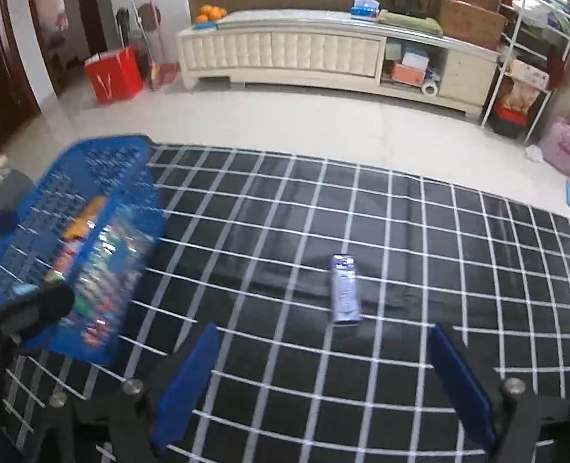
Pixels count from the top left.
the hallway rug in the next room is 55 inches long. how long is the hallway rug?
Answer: 55 inches
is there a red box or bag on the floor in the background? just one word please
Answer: yes
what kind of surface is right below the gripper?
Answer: it's a black surface with a grid of white lines.
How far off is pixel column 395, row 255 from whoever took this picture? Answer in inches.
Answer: about 13.4 in
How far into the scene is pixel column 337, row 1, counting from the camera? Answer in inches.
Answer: about 50.7 in
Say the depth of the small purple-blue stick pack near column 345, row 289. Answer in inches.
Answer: about 11.7 in
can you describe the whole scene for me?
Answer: a gripper is held over a dark checked surface, with a small shiny packet in the middle and a blue plastic basket of colorful packages on the left. behind it is a room with a pale floor, a long cream cabinet along the back and a metal rack on the right.
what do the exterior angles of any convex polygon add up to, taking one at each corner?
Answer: they always add up to 360 degrees.
